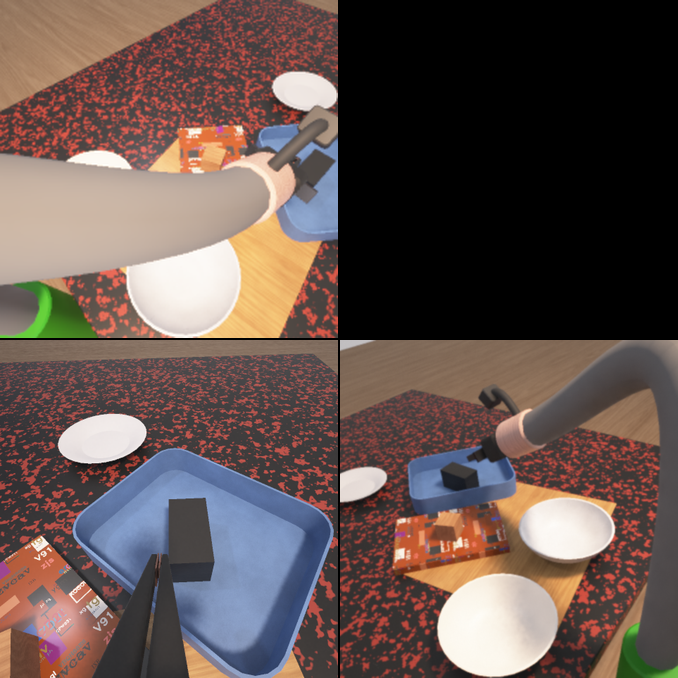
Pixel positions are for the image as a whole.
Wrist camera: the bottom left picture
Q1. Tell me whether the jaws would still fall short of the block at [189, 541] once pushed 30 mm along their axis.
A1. yes

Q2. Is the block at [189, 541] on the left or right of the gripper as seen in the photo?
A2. right

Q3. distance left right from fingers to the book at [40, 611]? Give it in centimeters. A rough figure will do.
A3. left by 12 cm

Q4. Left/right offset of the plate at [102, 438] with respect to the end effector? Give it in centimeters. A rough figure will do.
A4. left by 13 cm

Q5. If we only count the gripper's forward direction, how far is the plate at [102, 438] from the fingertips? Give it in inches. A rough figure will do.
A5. 12 in

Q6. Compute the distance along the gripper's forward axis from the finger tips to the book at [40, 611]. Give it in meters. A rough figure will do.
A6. 0.04 m

